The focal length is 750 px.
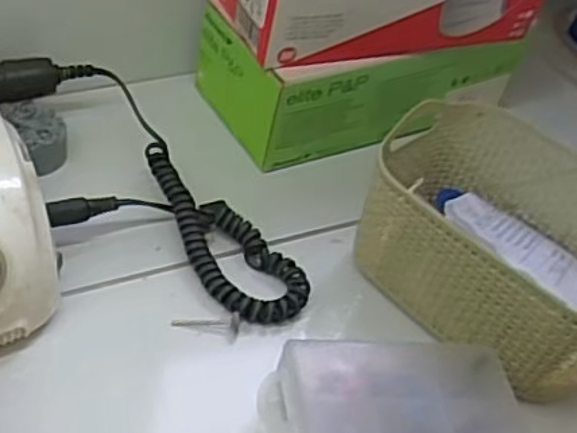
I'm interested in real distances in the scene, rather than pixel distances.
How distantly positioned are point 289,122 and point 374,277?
0.396ft

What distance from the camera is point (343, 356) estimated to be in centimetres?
39.6

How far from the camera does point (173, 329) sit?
16.89 inches

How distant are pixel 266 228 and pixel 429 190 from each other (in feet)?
0.486

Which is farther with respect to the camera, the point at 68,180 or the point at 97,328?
the point at 68,180

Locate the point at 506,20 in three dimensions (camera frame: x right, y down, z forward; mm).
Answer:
(140, -128, 551)

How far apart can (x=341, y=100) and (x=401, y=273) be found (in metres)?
0.138

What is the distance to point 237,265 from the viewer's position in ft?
1.556

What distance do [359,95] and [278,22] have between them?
88 mm

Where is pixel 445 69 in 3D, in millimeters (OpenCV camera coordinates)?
(106, -101, 569)

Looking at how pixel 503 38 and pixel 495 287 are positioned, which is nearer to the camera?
pixel 495 287

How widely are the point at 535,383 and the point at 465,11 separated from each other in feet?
0.797

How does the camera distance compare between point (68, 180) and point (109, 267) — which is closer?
point (109, 267)

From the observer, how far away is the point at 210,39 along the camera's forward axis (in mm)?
552

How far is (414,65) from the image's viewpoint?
1.799 ft

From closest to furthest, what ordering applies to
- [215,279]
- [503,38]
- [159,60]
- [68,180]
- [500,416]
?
[500,416] → [215,279] → [68,180] → [503,38] → [159,60]

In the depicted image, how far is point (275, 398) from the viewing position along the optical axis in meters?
0.392

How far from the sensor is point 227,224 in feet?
1.583

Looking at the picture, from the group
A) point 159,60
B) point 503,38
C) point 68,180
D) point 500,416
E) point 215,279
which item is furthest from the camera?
point 159,60

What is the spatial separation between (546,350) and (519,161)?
14.4 centimetres

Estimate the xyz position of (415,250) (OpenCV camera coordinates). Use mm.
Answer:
(69, 20, 441)

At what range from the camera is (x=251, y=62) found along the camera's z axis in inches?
20.22

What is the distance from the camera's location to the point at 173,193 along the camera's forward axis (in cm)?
48.0
